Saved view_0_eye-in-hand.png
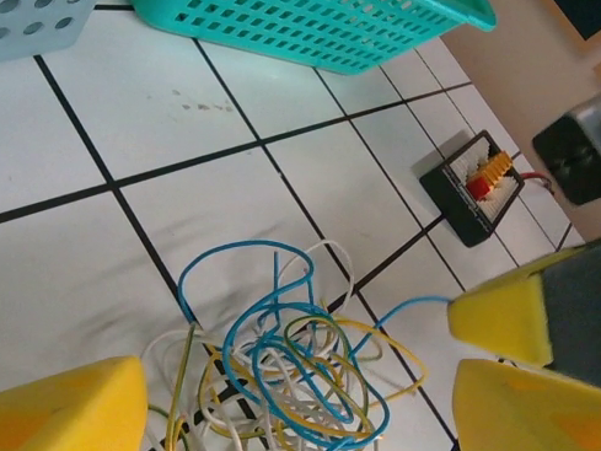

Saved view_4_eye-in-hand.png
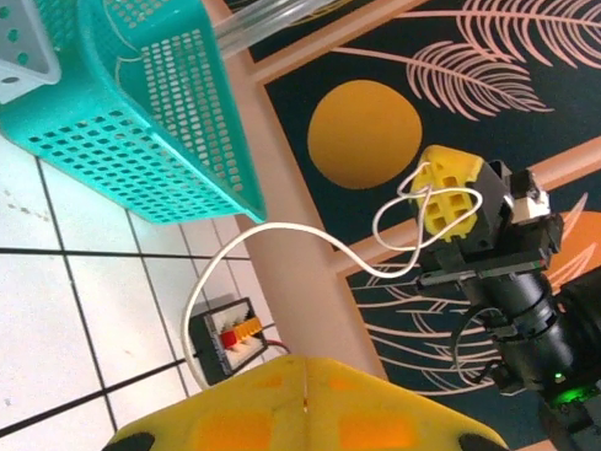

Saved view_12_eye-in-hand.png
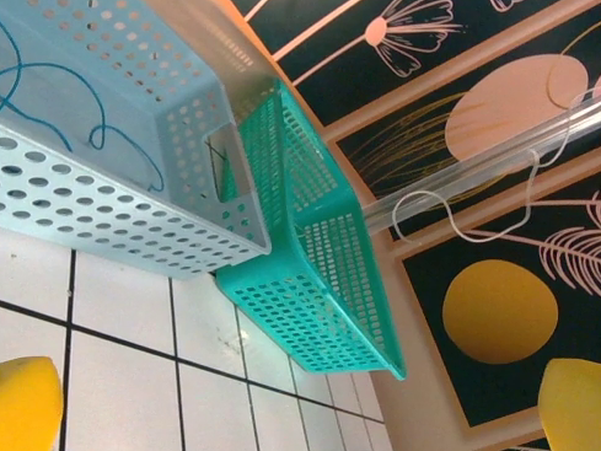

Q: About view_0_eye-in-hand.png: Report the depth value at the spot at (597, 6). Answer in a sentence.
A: Looking through the camera, the spot at (597, 6) is about 21.4 inches away.
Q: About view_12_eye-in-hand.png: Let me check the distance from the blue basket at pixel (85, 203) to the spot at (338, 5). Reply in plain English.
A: Straight-line distance, the blue basket at pixel (85, 203) to the spot at (338, 5): 18.1 inches.
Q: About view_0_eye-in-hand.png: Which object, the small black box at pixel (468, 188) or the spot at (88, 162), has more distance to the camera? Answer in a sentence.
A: Of the pair the small black box at pixel (468, 188) and the spot at (88, 162), the one farther out is the small black box at pixel (468, 188).
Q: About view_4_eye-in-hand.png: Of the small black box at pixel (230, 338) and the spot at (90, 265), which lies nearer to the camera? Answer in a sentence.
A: The nearer to the camera, of the small black box at pixel (230, 338) and the spot at (90, 265), is the spot at (90, 265).
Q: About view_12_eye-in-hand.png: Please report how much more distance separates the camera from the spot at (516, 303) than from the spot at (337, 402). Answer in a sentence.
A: The depth offset of the spot at (516, 303) relative to the spot at (337, 402) is 7.6 inches.
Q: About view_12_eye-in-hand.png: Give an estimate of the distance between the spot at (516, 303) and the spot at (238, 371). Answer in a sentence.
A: The real-world distance between the spot at (516, 303) and the spot at (238, 371) is approximately 22.0 inches.
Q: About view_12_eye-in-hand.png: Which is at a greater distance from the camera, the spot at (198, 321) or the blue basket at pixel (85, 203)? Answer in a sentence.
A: Between the blue basket at pixel (85, 203) and the spot at (198, 321), the one that lies farther from the camera is the spot at (198, 321).
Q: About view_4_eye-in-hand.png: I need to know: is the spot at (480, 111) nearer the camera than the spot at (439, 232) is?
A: No
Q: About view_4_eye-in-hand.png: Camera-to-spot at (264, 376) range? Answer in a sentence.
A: Relative to the camera, the spot at (264, 376) sits at a depth of 3.3 inches.
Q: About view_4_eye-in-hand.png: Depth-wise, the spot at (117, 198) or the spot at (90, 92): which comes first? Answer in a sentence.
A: From the camera's viewpoint, the closer of the spot at (117, 198) and the spot at (90, 92) is the spot at (90, 92).
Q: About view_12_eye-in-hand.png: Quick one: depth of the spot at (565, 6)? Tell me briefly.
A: The depth of the spot at (565, 6) is 26.8 inches.
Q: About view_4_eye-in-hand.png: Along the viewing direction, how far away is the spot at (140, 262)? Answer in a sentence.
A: The spot at (140, 262) lies at roughly 17.1 inches from the camera.
